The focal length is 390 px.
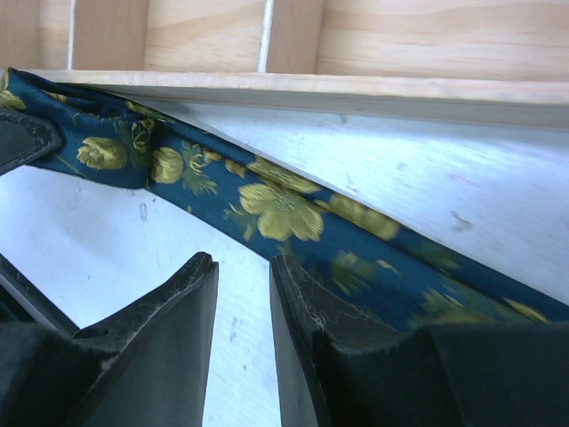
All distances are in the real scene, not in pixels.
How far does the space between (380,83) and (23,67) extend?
0.262m

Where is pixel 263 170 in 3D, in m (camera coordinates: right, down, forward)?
(-0.011, -0.021, 0.192)

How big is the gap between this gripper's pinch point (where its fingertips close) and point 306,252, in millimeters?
49

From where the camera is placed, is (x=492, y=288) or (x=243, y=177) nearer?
(x=492, y=288)

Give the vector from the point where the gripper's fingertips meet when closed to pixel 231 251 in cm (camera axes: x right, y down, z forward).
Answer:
(-1.2, 0.2, 5.9)

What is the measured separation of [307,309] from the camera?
0.291 feet

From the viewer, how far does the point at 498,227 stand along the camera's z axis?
0.154 m

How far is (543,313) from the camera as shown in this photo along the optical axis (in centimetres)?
14.6

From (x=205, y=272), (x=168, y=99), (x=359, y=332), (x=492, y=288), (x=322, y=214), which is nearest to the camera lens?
(x=359, y=332)

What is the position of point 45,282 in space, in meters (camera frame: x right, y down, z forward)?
(-0.187, 0.054, 0.286)

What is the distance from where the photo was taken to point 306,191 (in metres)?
0.184

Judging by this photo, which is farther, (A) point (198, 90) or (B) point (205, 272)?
(A) point (198, 90)

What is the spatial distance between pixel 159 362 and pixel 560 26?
0.163 m

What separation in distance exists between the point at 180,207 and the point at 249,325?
0.077 metres

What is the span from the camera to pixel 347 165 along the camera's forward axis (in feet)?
0.579

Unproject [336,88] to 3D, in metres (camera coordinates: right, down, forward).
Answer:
(0.016, -0.040, 0.125)

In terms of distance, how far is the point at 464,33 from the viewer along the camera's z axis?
15.0 cm

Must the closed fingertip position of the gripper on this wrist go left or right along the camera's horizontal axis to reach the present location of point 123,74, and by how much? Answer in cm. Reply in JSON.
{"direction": "left", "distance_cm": 5.5}

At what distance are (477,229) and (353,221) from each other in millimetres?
49

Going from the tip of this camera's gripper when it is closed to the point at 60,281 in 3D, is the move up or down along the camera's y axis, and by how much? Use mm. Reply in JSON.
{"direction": "down", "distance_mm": 34}

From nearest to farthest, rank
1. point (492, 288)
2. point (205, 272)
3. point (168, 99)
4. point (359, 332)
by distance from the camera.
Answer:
point (359, 332) < point (205, 272) < point (492, 288) < point (168, 99)

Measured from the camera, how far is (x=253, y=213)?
19.7 centimetres

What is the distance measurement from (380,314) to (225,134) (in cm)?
11.7

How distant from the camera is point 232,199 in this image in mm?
202

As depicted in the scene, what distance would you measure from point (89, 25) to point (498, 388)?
220 millimetres

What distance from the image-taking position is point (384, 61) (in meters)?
0.163
